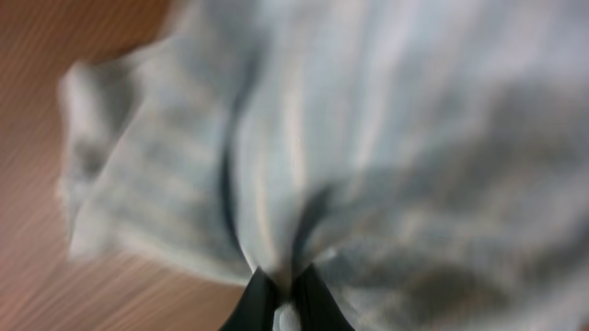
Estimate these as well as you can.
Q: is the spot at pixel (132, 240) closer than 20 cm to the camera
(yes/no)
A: Yes
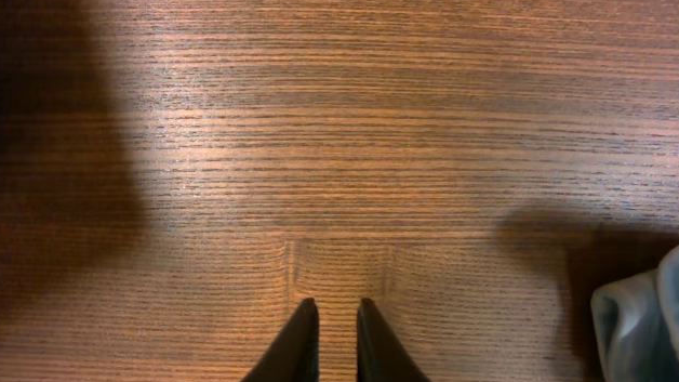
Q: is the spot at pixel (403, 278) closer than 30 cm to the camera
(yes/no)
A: Yes
